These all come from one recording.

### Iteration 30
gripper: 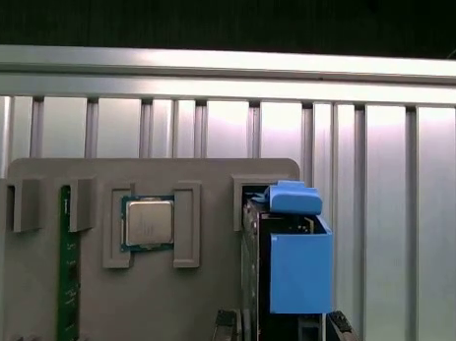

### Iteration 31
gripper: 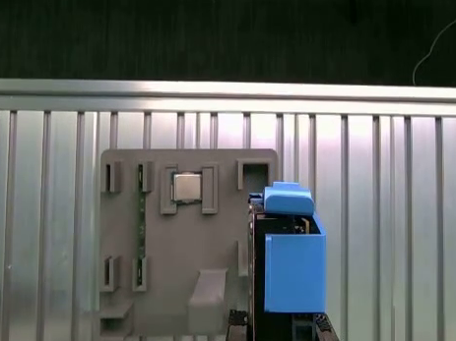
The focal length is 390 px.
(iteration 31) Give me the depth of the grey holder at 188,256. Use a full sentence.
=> Along the camera's viewing axis, the grey holder at 188,256 is 18.0 inches out.
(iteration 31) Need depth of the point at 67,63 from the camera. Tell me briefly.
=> The depth of the point at 67,63 is 51.3 inches.
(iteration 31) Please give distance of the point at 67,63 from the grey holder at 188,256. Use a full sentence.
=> The estimated distance from the grey holder at 188,256 to the point at 67,63 is 42.2 inches.
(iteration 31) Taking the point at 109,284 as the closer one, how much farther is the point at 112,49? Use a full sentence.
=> Seen from the camera, the point at 112,49 lies further off than the point at 109,284 by about 33.9 inches.
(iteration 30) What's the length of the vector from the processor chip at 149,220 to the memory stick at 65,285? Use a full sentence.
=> Measured point to point, the processor chip at 149,220 and the memory stick at 65,285 are 2.6 inches apart.
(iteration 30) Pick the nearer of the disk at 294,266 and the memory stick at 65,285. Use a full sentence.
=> Of the disk at 294,266 and the memory stick at 65,285, the one in front from the camera's view is the disk.
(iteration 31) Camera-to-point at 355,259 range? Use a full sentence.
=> Seen from the camera, the point at 355,259 lies at a depth of 18.1 inches.
